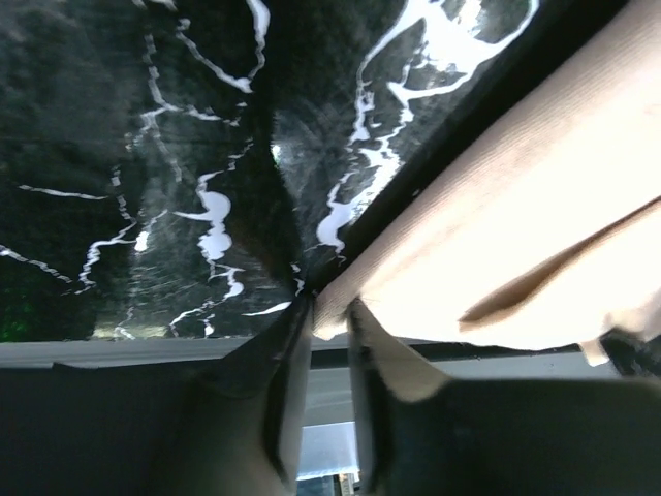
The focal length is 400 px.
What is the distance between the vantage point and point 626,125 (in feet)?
0.29

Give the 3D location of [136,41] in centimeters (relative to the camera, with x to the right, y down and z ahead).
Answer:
(-3.2, -3.5, 6.6)

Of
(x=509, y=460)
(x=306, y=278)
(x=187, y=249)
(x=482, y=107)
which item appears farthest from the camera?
(x=306, y=278)

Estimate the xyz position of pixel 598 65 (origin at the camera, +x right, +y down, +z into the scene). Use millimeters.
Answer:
(50, -35, 75)

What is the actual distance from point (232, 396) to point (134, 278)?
0.09 meters

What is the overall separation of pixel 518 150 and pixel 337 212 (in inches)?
1.86

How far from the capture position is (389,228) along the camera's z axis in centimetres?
11.3

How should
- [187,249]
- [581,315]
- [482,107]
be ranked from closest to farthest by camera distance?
[482,107] < [187,249] < [581,315]

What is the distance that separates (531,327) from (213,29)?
16.9 cm

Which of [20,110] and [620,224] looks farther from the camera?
[620,224]

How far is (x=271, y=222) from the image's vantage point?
0.360ft

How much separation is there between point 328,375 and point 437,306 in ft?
0.32

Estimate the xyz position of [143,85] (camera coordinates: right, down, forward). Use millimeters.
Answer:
(-34, -30, 72)

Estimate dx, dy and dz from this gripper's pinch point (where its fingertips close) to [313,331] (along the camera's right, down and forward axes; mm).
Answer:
(-5, 11, 2)

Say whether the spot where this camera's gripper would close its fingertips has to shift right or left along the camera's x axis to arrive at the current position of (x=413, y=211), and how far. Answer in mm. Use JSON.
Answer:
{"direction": "right", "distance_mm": 23}

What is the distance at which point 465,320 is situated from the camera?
0.17 meters

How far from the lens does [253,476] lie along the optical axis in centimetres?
6.9

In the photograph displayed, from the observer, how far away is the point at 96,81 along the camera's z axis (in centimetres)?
7.0

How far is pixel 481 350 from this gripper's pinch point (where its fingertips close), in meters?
0.14

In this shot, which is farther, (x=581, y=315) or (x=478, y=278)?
(x=581, y=315)

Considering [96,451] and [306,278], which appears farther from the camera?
[306,278]

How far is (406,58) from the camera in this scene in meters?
0.08

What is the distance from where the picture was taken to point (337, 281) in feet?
0.44

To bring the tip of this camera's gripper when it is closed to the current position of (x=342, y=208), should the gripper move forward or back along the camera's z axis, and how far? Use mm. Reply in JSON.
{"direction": "back", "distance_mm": 40}

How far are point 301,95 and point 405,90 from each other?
0.070 feet

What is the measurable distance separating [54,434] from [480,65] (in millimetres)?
88

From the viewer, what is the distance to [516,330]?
0.17 meters
